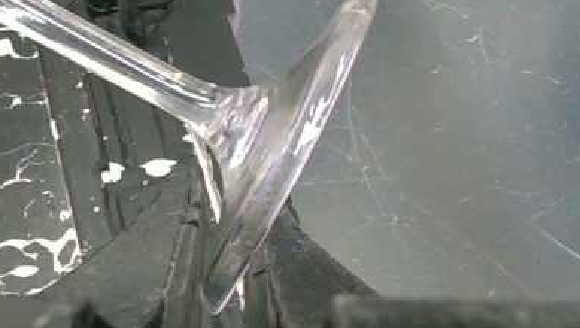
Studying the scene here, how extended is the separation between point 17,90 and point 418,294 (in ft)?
1.032

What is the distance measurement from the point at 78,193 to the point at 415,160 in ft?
0.826

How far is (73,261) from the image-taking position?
0.406 m

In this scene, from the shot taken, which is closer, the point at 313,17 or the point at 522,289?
the point at 522,289

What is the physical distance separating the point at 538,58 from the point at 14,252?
0.461 m

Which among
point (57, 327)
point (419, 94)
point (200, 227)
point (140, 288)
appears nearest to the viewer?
point (57, 327)

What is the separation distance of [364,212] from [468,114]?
13.4 cm

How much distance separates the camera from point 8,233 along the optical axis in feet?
1.316

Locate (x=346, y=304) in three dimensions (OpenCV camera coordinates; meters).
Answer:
(0.003, 0.007, 0.035)

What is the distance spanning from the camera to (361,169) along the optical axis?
1.608 feet

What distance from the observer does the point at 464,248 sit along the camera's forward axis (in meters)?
0.490

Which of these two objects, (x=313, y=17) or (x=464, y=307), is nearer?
(x=464, y=307)

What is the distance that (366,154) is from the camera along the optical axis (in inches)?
19.56

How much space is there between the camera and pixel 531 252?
50.5cm

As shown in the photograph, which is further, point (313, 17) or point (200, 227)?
point (313, 17)

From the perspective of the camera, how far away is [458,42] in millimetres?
567

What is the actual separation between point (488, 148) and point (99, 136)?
0.304 meters

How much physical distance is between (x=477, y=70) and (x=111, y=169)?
318mm

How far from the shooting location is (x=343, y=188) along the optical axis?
48.0 centimetres

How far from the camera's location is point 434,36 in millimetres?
561

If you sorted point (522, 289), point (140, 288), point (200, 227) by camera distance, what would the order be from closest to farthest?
point (140, 288) → point (200, 227) → point (522, 289)

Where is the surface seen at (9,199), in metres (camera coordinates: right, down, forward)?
(-0.182, 0.023, 0.408)

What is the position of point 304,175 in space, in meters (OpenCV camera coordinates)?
(0.010, 0.007, 0.474)
